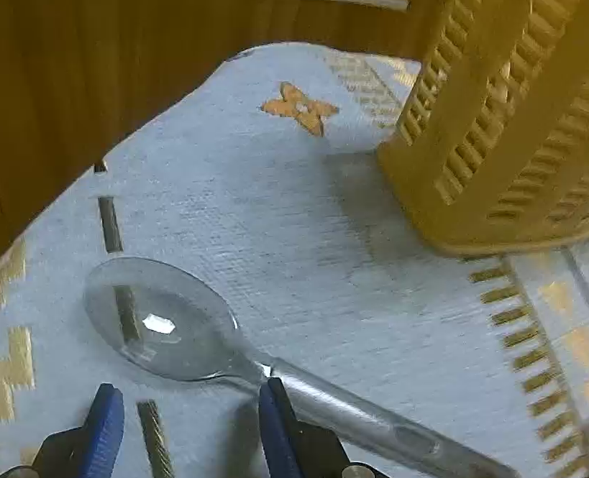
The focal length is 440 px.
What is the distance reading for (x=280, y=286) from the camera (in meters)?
0.157

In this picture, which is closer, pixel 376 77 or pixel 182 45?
pixel 376 77

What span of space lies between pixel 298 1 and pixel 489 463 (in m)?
0.332

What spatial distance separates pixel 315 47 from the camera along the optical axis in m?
0.278

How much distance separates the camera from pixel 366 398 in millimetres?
141

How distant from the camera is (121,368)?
12.4 cm

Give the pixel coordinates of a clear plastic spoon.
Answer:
(172, 328)

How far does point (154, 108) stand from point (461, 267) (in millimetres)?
275

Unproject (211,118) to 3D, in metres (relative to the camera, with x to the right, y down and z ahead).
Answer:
(-0.037, -0.057, 0.203)

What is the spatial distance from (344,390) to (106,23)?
0.913ft

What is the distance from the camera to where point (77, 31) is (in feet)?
0.849

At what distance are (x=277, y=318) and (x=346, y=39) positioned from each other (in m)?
0.315

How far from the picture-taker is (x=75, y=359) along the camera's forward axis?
0.396 feet

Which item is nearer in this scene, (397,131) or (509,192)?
(509,192)

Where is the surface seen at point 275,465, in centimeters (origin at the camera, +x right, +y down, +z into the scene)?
(-0.2, 5.3, 9.4)

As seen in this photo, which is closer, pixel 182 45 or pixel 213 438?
pixel 213 438

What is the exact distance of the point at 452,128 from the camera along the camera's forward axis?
0.167 metres

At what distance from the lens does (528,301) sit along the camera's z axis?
19.1cm
